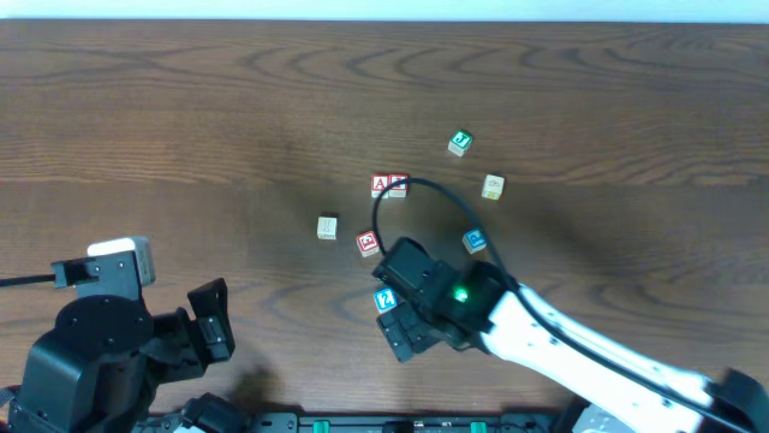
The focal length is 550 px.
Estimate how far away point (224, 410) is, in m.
0.70
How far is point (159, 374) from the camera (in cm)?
43.7
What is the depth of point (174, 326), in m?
0.45
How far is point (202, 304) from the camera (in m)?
0.47
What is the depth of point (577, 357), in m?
0.46
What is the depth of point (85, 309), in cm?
34.7
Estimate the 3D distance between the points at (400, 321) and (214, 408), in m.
0.26
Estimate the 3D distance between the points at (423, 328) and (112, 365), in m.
0.42
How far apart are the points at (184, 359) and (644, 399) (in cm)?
37.3
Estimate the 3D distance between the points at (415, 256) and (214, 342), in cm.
22.1
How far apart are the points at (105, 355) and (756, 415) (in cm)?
45.5
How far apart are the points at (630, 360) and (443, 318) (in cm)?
16.6
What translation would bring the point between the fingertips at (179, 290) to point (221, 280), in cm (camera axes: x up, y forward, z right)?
1.2, -1.8, 4.7
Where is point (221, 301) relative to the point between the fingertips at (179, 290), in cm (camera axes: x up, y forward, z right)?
-0.7, -2.2, 4.9
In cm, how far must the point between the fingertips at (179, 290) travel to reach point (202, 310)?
9.1
